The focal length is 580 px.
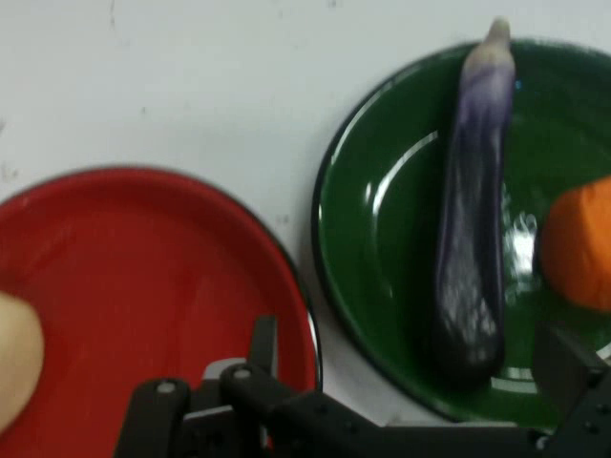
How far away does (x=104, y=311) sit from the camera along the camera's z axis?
341mm

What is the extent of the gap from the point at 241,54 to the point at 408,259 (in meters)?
0.18

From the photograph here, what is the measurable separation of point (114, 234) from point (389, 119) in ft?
0.59

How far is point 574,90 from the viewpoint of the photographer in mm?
341

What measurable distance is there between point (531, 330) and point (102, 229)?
25.4 cm

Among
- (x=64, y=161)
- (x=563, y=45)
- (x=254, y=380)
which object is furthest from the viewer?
(x=64, y=161)

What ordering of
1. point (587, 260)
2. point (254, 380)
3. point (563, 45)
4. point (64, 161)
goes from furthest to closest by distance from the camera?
point (64, 161) → point (563, 45) → point (587, 260) → point (254, 380)

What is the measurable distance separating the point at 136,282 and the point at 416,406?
17.5 centimetres

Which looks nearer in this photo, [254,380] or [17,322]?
[254,380]

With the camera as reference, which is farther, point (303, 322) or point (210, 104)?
point (210, 104)

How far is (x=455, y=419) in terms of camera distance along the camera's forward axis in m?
0.28

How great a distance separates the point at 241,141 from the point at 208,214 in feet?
0.21

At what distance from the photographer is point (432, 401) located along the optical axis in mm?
282

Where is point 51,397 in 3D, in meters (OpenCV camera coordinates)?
(-0.144, 0.095, 0.328)

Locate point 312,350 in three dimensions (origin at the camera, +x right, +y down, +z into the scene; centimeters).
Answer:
(0.3, 6.2, 29.2)

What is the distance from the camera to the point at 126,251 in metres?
0.35

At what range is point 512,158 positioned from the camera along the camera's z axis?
34.3 cm

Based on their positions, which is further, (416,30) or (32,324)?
(416,30)

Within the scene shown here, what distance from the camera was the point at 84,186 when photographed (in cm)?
33.8

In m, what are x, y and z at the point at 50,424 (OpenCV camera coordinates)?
(-0.142, 0.109, 0.324)

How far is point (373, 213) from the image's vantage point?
0.34 meters

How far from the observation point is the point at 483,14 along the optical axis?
380mm

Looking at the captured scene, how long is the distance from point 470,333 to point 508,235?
0.07 meters
